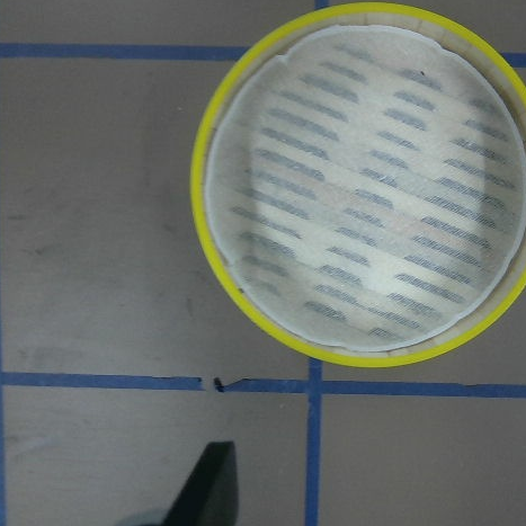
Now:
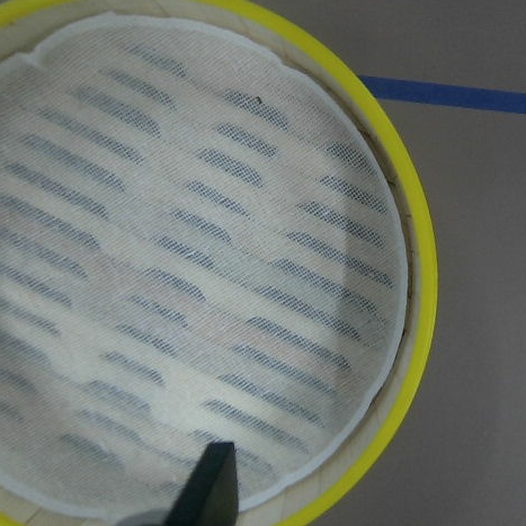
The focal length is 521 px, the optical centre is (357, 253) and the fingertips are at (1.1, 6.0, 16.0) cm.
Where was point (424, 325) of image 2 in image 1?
out of view
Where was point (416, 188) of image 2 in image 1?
out of view
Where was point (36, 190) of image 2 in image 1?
[282, 144]
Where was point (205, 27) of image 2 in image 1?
[391, 29]
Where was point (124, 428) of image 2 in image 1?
[346, 294]
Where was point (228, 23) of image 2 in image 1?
[407, 25]
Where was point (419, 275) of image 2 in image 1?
out of view
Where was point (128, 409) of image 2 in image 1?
[348, 282]
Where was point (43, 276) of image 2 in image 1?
[290, 199]
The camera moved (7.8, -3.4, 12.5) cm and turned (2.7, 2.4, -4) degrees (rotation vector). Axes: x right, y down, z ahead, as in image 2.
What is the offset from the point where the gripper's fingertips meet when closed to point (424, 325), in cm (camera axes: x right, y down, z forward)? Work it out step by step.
Same point in image 1: out of view, so can't triangulate
Depth ≈ 20.1 cm
Right of the camera = (x - centre x) × depth / focal length = (424 - 357) × 20.1 / 521 = 2.6 cm
Down from the camera = (y - centre y) × depth / focal length = (325 - 253) × 20.1 / 521 = 2.8 cm
From the fingertips = (right, down, depth) - fingertips = (2.6, 2.8, 20.1) - (1.1, 6.0, 16.0) = (1.5, -3.2, 4.1) cm
If I closed now, would that point be between the fingertips? no
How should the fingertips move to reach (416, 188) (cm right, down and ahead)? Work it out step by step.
Same point in image 1: out of view, so can't triangulate
Depth ≈ 19.4 cm
Right of the camera = (x - centre x) × depth / focal length = (416 - 357) × 19.4 / 521 = 2.2 cm
Down from the camera = (y - centre y) × depth / focal length = (188 - 253) × 19.4 / 521 = -2.4 cm
From the fingertips = (right, down, depth) - fingertips = (2.2, -2.4, 19.4) - (1.1, 6.0, 16.0) = (1.1, -8.4, 3.4) cm
If I closed now, would that point be between the fingertips? no
